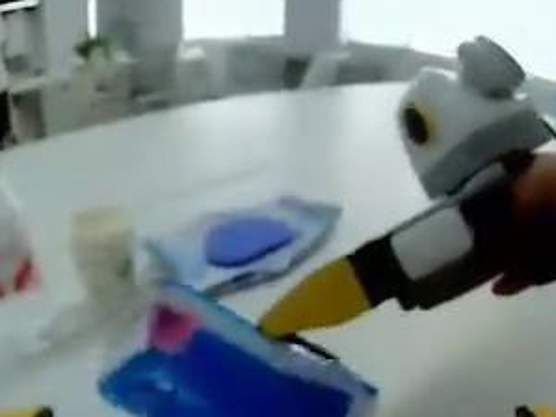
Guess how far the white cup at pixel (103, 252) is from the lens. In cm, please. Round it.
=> I'd say 30 centimetres.
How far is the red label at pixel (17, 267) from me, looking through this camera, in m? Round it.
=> Depth: 0.25 metres.
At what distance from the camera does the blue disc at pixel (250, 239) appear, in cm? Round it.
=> Depth: 43 centimetres.
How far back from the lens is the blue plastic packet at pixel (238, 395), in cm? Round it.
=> I'd say 15 centimetres.
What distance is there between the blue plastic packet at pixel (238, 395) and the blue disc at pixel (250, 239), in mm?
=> Close to 279 millimetres.
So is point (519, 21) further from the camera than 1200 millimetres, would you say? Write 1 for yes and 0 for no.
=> 1
